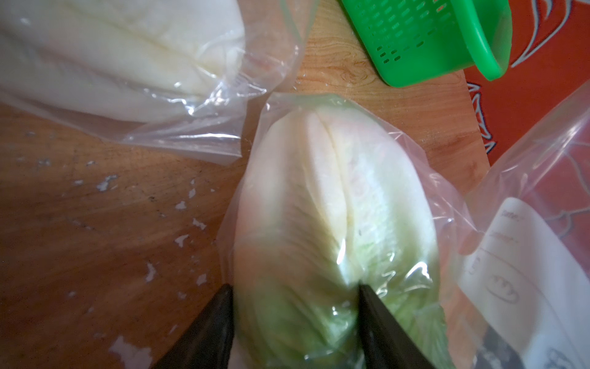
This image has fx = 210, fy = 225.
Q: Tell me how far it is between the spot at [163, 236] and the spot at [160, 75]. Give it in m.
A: 0.074
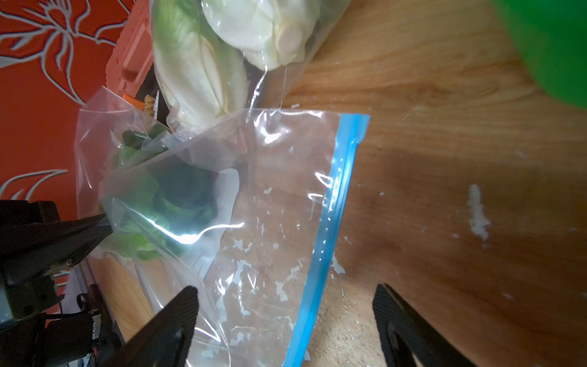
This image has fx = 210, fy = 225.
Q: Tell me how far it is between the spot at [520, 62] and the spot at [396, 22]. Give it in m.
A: 0.085
